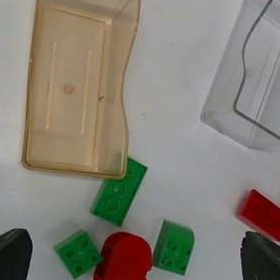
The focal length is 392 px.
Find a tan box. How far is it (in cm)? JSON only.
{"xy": [75, 79], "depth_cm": 35.8}
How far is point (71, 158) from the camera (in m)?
0.358
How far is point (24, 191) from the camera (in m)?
0.343
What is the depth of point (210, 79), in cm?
41.4
